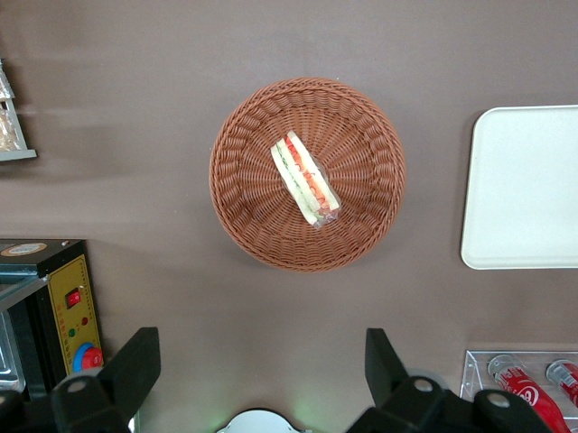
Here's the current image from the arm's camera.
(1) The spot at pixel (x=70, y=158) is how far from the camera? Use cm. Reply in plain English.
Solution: The spot at pixel (x=70, y=158) has a depth from the camera of 58.4 cm.
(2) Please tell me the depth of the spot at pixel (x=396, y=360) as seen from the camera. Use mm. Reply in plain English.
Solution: From the lens, the spot at pixel (x=396, y=360) is about 120 mm away.
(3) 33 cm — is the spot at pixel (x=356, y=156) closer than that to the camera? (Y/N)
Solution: N
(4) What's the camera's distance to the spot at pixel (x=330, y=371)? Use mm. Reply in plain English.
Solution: The estimated depth of the spot at pixel (x=330, y=371) from the camera is 677 mm.
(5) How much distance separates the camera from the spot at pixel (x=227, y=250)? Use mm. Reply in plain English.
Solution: The spot at pixel (x=227, y=250) is at a depth of 617 mm.
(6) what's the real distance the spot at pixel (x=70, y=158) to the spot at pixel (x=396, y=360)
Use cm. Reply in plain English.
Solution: From the spot at pixel (x=70, y=158) to the spot at pixel (x=396, y=360) it is 63.6 cm.
